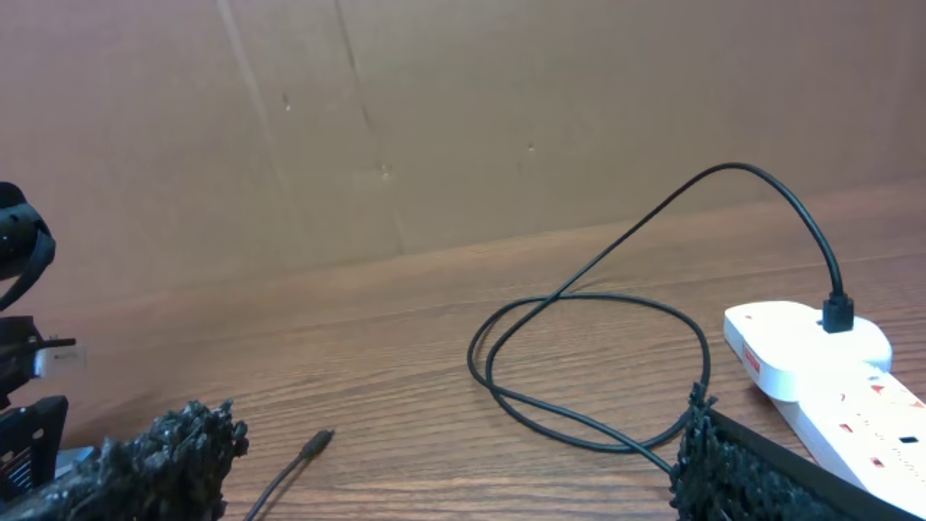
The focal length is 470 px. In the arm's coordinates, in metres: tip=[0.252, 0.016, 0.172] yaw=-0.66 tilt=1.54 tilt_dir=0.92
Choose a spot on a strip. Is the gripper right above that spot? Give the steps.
Strip: at (865, 431)
Spot straight below the gripper: below the picture
Offset right in the picture ≈ 0.188 m
Offset up in the picture ≈ 0.114 m
Picture right, in the arm's axes = (cos(yaw), sin(yaw)) = (cos(-0.66), sin(-0.66)) = (0.790, -0.613)
Picture up, in the arm's axes = (-sin(yaw), cos(yaw)) = (0.613, 0.790)
Move = offset right * picture right + offset up * picture up = 0.188 * (0.790, -0.613) + 0.114 * (0.613, 0.790) = (0.218, -0.025) m
Target = tip + move = (0.252, 0.016) + (0.218, -0.025) = (0.470, -0.009) m
Distance to move = sqrt(0.218^2 + (-0.025)^2) = 0.219 m
Lined up (within 0.02 m)? 0.219 >= 0.02, so no
